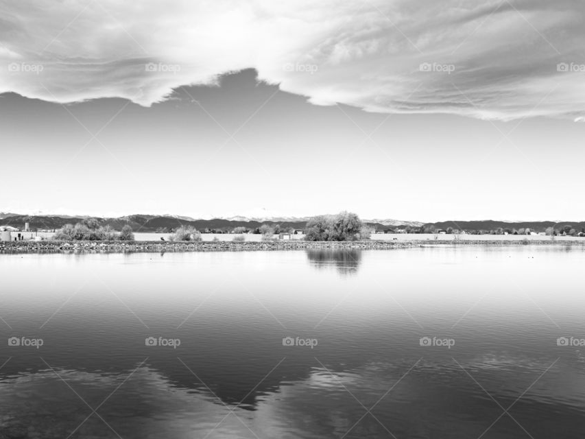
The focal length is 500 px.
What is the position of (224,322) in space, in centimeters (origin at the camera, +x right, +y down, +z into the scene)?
(-423, 645, 3128)

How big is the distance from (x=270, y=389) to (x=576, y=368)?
1359cm

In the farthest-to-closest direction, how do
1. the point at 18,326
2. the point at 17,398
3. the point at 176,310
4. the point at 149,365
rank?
the point at 176,310
the point at 18,326
the point at 149,365
the point at 17,398

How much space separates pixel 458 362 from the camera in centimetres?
2287

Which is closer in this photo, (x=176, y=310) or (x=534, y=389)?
(x=534, y=389)

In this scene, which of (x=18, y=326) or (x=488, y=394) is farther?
(x=18, y=326)

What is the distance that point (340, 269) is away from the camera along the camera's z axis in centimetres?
7058

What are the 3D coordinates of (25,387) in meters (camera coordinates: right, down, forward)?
(-10.02, 6.31, 18.77)

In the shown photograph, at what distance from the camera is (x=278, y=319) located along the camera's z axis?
107ft

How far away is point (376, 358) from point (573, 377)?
26.4ft

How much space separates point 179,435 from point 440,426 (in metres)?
8.04

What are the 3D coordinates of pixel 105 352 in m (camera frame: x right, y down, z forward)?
(-8.91, 6.38, 23.89)

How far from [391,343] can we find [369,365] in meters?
4.52

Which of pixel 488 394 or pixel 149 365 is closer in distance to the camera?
pixel 488 394

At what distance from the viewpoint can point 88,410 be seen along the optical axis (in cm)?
1667

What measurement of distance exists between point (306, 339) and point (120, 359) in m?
9.46

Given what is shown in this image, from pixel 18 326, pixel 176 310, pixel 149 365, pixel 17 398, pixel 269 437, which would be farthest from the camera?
pixel 176 310

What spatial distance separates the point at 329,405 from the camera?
17388 mm

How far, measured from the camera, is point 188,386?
19.0 meters

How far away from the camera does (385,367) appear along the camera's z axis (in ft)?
71.5

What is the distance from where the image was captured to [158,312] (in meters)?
34.9

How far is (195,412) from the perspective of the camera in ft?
54.1

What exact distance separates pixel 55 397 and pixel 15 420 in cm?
218
